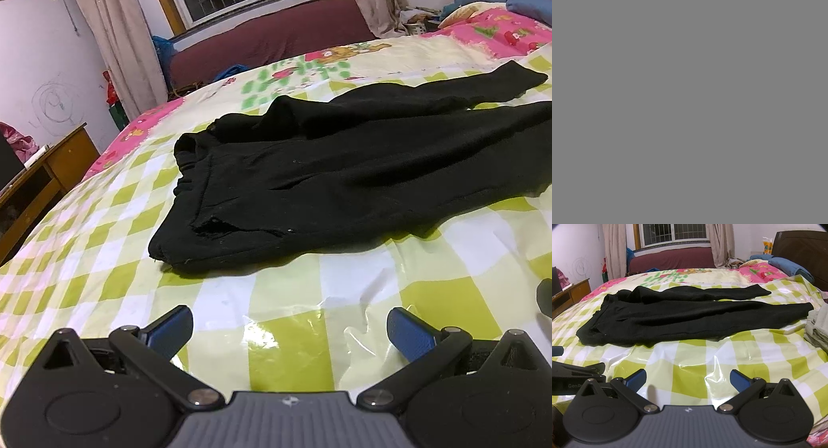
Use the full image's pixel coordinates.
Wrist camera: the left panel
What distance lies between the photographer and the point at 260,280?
0.240 m

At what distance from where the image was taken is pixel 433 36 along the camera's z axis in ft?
2.803

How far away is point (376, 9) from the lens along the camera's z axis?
5.304ft

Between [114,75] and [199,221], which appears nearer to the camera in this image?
[199,221]

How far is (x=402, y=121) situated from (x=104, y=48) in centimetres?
261.1

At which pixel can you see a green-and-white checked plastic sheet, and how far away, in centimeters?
(296, 281), 22.7 centimeters

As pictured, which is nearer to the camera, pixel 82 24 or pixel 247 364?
pixel 247 364

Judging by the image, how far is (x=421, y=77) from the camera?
0.534 m

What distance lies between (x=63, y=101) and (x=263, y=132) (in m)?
2.182

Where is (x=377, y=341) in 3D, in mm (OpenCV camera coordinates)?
(63, 72, 165)

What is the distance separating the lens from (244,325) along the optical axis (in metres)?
0.210

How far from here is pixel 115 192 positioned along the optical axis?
533 millimetres

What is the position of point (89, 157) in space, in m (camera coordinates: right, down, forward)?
(-0.997, -0.364, 1.339)

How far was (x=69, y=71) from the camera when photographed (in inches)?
67.88

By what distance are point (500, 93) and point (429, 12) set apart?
174.0 cm

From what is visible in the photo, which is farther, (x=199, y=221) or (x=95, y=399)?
(x=199, y=221)

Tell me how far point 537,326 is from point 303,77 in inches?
31.30

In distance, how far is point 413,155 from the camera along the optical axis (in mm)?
275

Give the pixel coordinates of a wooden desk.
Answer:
(28, 199)
